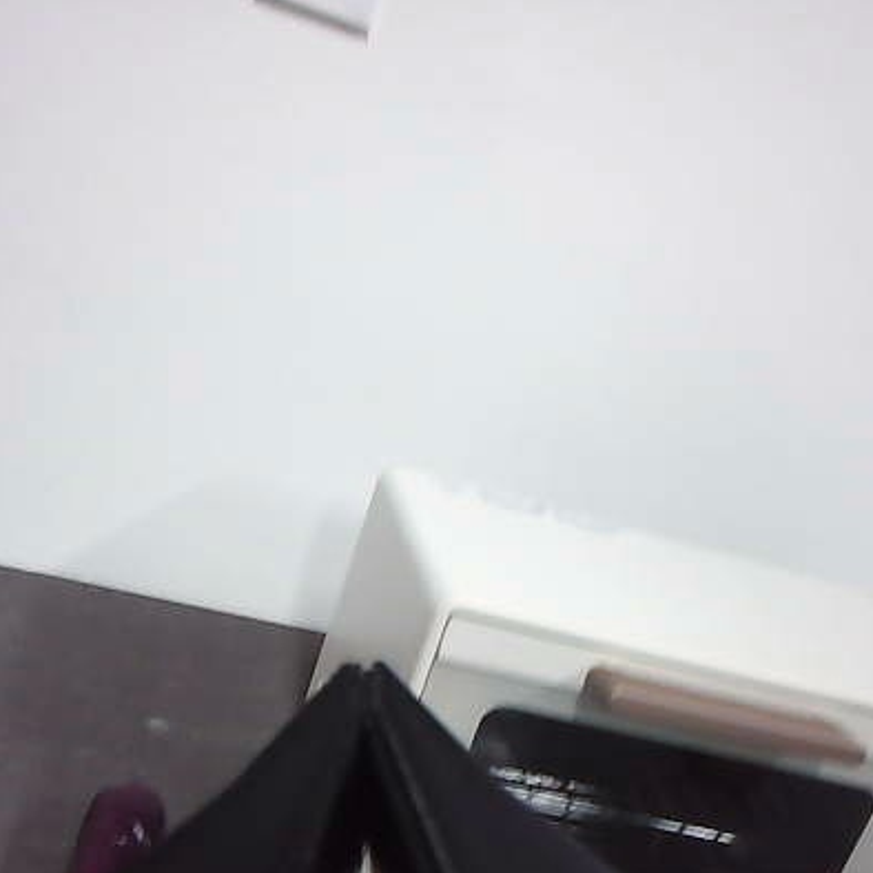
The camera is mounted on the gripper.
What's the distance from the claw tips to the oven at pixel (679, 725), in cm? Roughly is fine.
37 cm
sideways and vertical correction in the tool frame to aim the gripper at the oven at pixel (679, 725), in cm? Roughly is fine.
14 cm to the right, then 19 cm down
